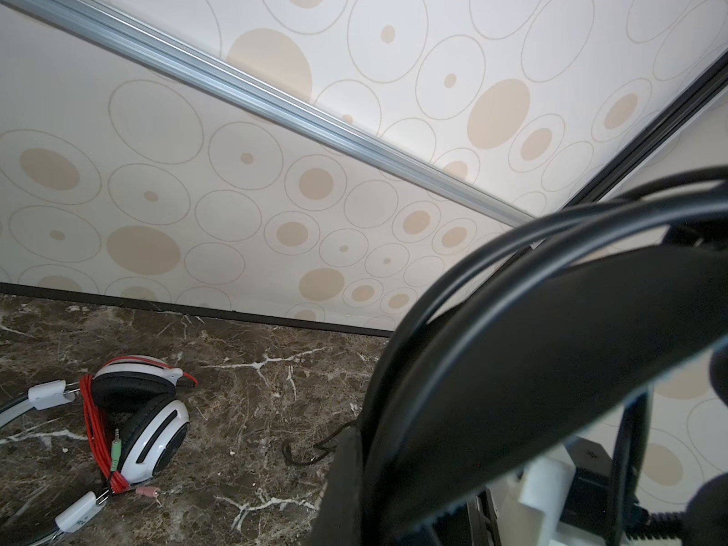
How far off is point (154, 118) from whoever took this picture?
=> 39.7 centimeters
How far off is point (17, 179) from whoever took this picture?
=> 41.0 centimeters
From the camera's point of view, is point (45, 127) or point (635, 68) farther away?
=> point (635, 68)
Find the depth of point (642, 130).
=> 58.5 centimeters
